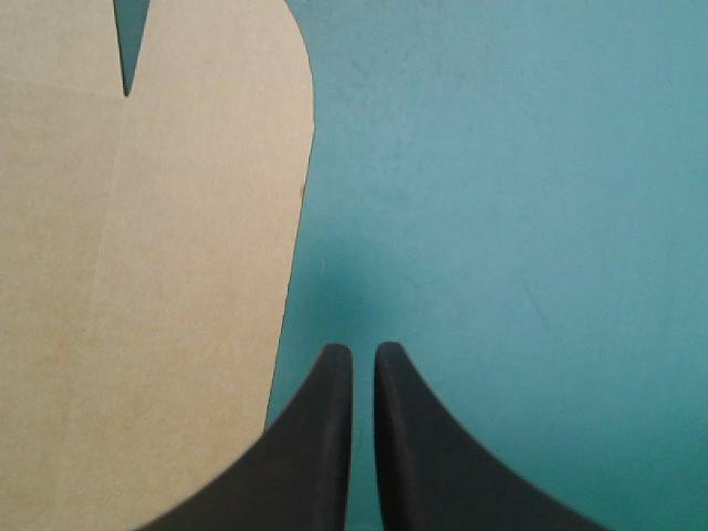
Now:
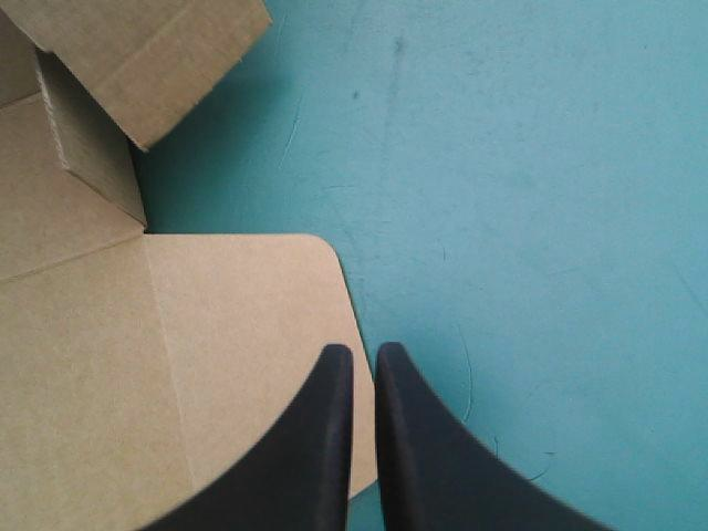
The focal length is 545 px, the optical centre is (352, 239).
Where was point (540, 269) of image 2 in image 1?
[408, 282]
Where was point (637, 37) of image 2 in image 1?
[514, 61]
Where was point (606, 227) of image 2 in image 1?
[469, 245]
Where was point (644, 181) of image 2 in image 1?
[505, 204]
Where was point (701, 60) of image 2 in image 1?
[568, 89]
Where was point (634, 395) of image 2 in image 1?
[478, 394]
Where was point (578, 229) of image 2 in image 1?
[444, 246]
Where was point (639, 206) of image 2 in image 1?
[499, 227]
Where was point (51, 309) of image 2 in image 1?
out of view
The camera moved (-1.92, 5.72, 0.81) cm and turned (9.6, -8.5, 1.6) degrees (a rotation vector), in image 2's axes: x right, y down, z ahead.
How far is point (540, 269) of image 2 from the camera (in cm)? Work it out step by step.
In image 1: (408, 282)
Lens distortion: small
Without the rotation = (408, 282) rotated by (-9.6, 8.5, -1.6) degrees = (497, 376)
Parallax in y = 376 - 269 = 107 px
Pixels from centre = 376 - 239 = 137 px
Depth = (focal length × move down - pixels from centre × move ahead) / parallax = (545 × 5.72 - 137 × 0.81) / 107 = (3117.4 - 110.97) / 107 = 3006.43 / 107 = 28.1 cm
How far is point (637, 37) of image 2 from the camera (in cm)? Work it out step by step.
In image 1: (514, 61)
Lens distortion: small
Without the rotation = (514, 61) rotated by (-9.6, 8.5, -1.6) degrees = (594, 145)
Parallax in y = 145 - 37 = 108 px
Pixels from centre = 145 - 239 = -94 px
Depth = (focal length × move down - pixels from centre × move ahead) / parallax = (545 × 5.72 - (-94) × 0.81) / 108 = (3117.4 - (-76.14)) / 108 = 3193.54 / 108 = 29.6 cm
